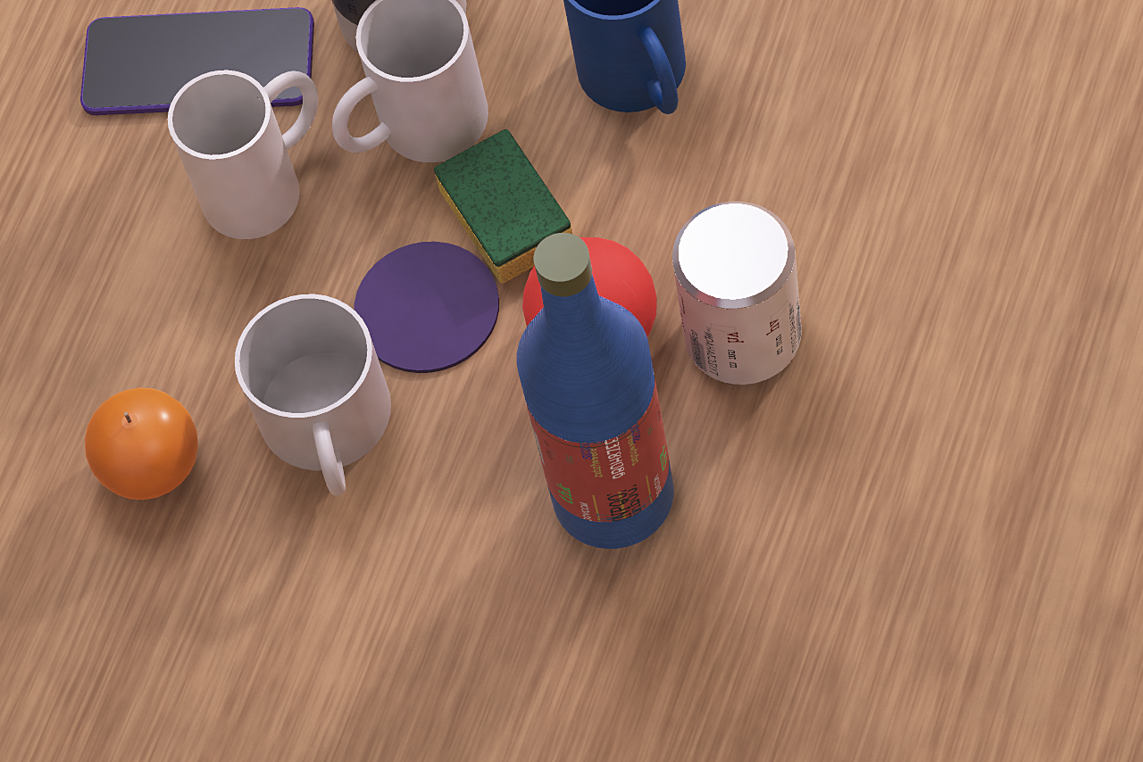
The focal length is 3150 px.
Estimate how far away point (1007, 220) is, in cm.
201.3
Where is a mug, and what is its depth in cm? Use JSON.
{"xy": [628, 52], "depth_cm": 201.5}
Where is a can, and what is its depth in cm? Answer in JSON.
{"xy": [738, 292], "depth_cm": 188.5}
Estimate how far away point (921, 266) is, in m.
2.004
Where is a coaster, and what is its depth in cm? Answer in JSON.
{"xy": [428, 306], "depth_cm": 202.4}
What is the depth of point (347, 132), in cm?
202.7
